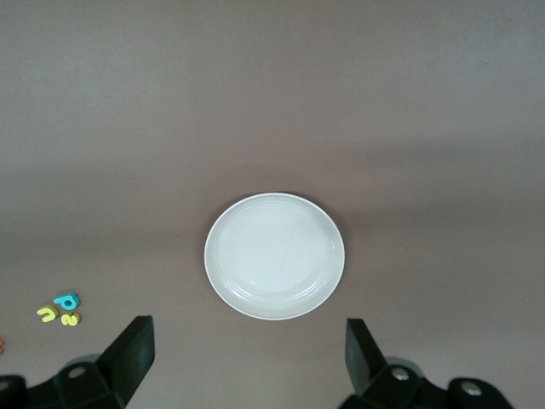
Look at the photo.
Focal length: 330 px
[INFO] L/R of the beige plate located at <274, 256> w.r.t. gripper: right
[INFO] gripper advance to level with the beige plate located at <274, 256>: 13 in
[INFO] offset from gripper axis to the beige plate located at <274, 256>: right 1 in, down 2 in
